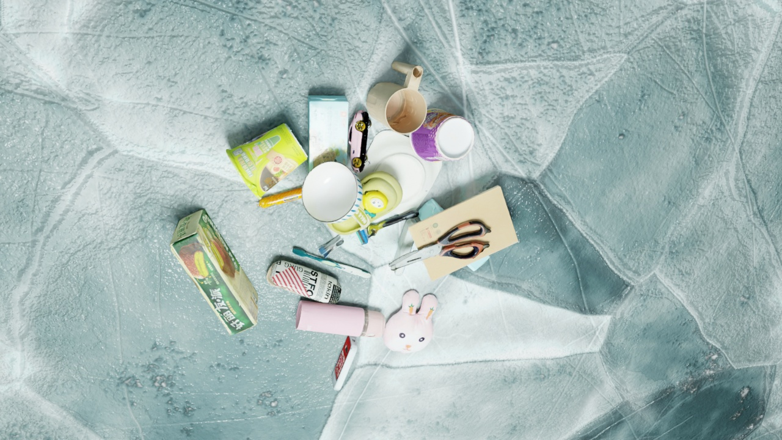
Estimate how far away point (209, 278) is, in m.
1.102
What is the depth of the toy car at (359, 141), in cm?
109.9
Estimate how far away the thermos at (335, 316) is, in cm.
127.8
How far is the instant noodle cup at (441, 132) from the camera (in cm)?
109.6
